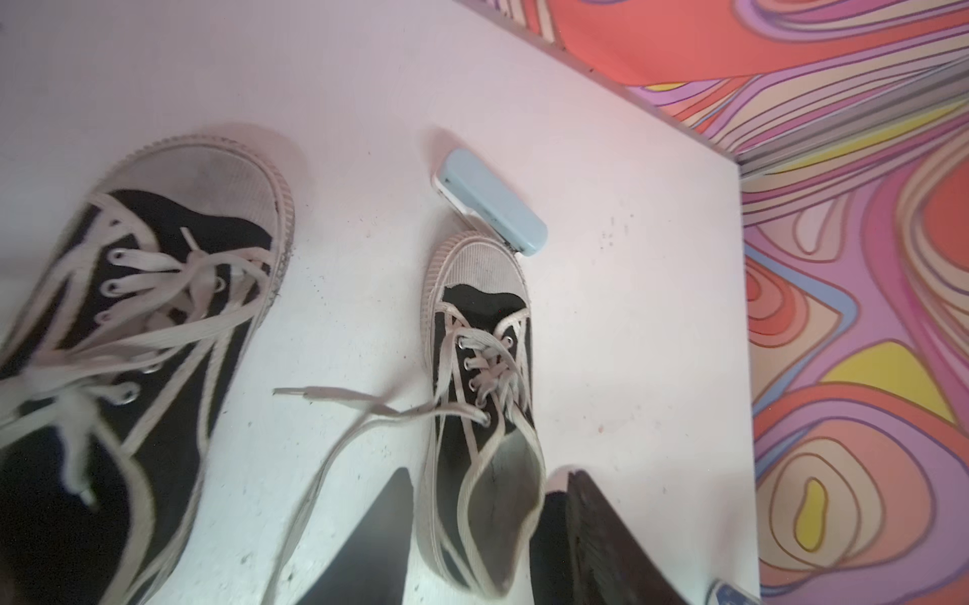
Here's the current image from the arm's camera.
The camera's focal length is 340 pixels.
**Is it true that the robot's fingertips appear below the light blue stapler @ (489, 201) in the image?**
Yes.

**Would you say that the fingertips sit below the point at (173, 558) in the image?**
No.

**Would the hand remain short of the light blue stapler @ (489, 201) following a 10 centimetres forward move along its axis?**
yes

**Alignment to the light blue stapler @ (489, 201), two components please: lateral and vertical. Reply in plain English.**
Roughly 0.4 centimetres to the right and 3.0 centimetres up.

